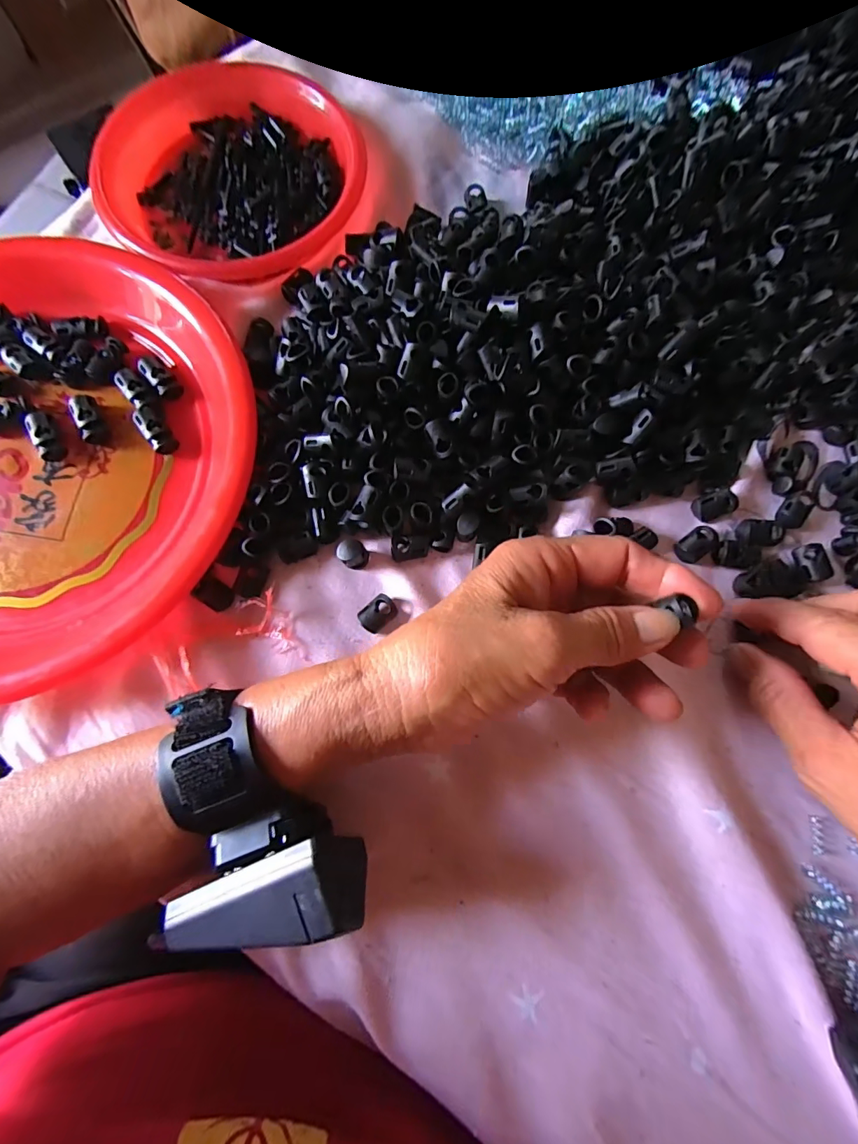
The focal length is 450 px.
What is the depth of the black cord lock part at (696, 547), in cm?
24.2
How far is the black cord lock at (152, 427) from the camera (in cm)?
25.5
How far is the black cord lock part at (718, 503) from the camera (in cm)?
24.6
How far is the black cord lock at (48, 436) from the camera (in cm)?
25.1
